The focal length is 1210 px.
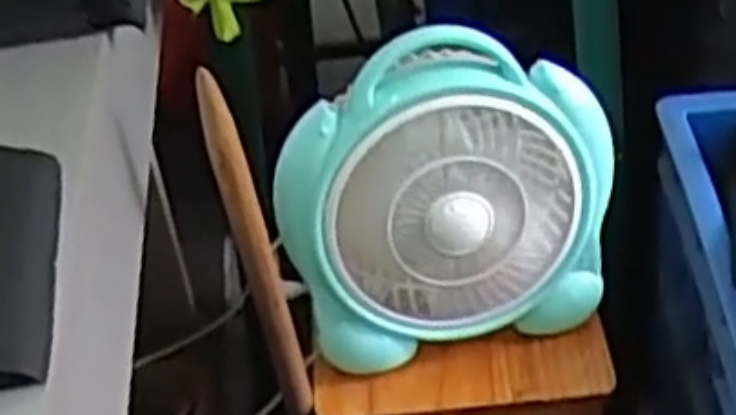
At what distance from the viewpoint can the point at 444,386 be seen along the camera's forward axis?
88.8 cm

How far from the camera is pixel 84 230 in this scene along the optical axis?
72.4 centimetres

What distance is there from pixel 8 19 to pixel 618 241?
68.0 cm

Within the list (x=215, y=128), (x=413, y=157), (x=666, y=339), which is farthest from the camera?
(x=666, y=339)

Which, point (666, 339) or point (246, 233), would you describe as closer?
point (246, 233)

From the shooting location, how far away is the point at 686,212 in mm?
972

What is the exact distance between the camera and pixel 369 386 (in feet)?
2.901

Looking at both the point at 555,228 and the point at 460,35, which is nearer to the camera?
the point at 460,35

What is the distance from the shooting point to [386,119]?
0.816 metres

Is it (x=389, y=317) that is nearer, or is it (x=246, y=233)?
(x=246, y=233)

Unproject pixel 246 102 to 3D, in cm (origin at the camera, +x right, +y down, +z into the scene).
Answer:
(-10.2, -8.8, 102.6)

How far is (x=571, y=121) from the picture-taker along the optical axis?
0.841 meters

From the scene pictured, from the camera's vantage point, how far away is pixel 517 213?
869mm

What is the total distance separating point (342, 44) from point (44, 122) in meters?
0.964

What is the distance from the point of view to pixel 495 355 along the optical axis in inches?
35.48

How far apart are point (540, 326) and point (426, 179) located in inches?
6.33

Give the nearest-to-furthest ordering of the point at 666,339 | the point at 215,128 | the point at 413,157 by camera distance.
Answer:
the point at 215,128 < the point at 413,157 < the point at 666,339

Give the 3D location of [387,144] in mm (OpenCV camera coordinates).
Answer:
(14, -43, 822)

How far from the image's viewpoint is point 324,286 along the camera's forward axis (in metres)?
0.864

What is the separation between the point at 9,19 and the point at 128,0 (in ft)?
0.226

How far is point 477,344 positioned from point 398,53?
0.227 m

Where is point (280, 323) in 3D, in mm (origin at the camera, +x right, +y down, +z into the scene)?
(-59, 79, 836)

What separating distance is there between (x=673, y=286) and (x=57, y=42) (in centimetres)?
66.4
